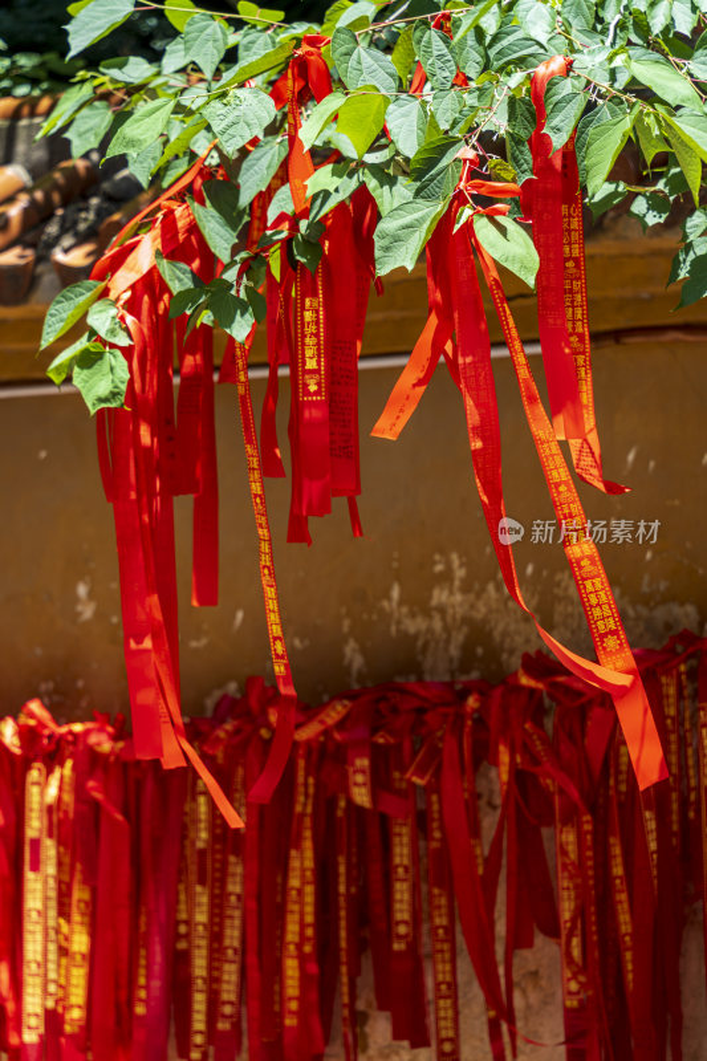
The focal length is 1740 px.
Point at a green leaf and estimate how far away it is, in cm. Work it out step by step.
Pixel: (605, 149)
Edges: (586, 190), (622, 114)
Size in the image = √((622 − 586)² + (190 − 114)²) = 84 px
Physical size ≈ 12.0 cm
Distance = focal length × physical size ÷ size in the image = 1740 × 12.0 ÷ 84 = 248.6 cm
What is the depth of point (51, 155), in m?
3.53
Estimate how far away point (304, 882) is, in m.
3.57
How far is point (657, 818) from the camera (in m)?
3.45
